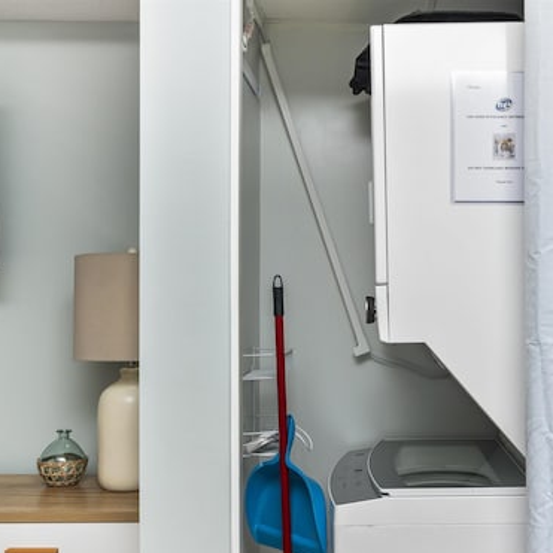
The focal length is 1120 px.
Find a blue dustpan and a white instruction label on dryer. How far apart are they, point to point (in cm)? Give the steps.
Blue dustpan: at (297, 504), depth ≈ 260.2 cm
White instruction label on dryer: at (488, 136), depth ≈ 230.2 cm
Offset in the image plane ≈ 91.2 cm
Depth offset = 260.2 − 230.2 = 30.0 cm
Distance = √(offset in the image plane² + depth offset²) = √(91.2² + 30.0²) = 96.0 cm
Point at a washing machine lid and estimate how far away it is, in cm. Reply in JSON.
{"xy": [444, 468], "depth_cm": 264.3}
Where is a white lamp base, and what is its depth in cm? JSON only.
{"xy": [119, 434], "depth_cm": 268.5}
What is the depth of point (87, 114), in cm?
299.1
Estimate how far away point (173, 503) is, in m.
2.287
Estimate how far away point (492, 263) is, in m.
2.307
